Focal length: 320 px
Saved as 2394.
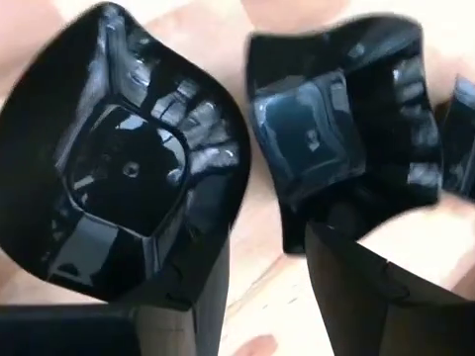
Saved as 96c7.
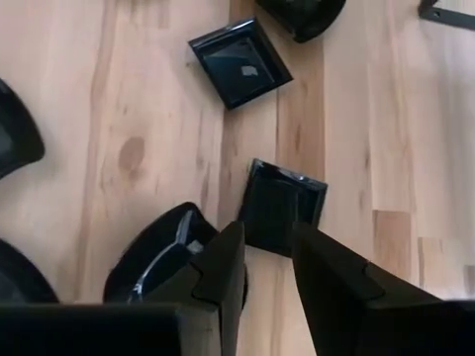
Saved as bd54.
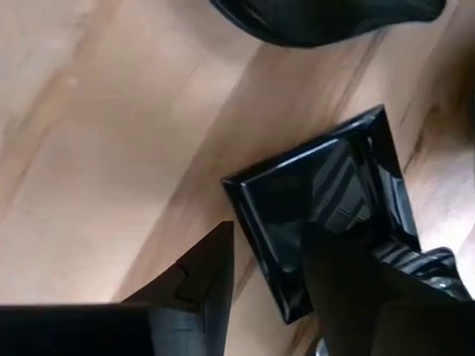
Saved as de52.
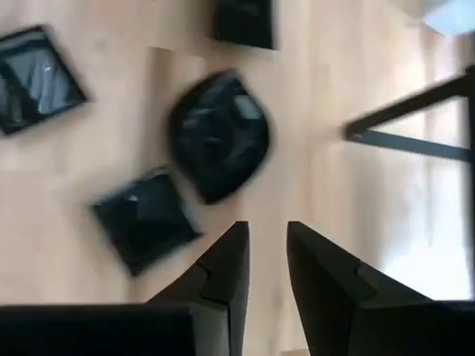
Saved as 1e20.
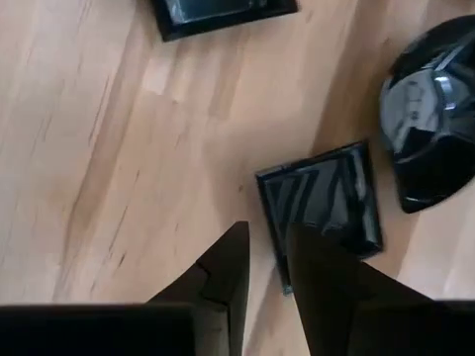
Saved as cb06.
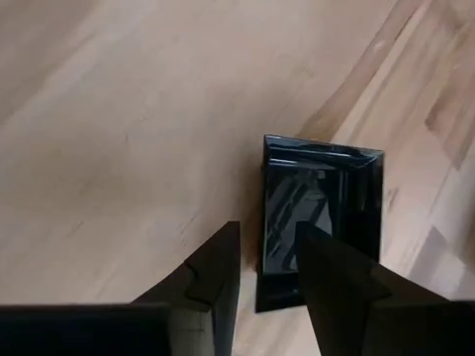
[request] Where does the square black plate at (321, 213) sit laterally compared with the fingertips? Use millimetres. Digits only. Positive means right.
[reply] 24
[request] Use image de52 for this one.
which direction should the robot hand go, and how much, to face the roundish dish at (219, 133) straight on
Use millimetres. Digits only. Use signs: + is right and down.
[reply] -28, -2
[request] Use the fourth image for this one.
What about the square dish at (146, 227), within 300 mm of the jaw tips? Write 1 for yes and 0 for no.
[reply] 1
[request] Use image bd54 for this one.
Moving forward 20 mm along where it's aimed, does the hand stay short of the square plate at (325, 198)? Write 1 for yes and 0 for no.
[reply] 0
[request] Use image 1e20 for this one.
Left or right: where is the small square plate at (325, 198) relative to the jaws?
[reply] right
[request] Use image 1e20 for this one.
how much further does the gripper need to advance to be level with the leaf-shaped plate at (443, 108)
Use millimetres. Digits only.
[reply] 72
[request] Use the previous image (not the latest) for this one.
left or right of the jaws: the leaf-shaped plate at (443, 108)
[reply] right
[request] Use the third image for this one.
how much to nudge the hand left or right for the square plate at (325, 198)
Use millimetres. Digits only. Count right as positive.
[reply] 19
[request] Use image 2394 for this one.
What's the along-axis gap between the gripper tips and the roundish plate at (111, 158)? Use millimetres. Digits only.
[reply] 9
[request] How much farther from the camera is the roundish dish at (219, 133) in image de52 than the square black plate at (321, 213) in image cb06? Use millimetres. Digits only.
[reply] 106
